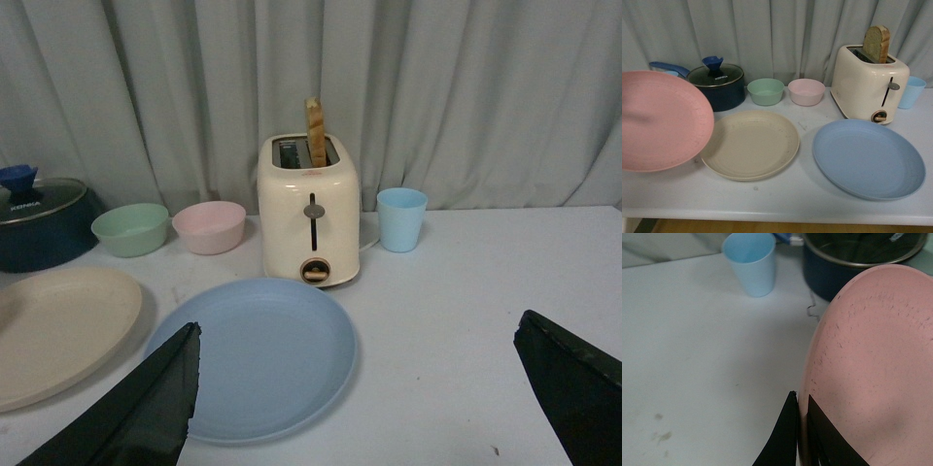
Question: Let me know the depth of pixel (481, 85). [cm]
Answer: Judging by eye, pixel (481, 85) is 60.0 centimeters from the camera.

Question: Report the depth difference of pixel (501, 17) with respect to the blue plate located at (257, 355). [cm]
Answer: Subtracting the depth of the blue plate located at (257, 355) from that of pixel (501, 17) gives 12.2 centimeters.

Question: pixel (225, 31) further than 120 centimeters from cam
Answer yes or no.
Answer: No

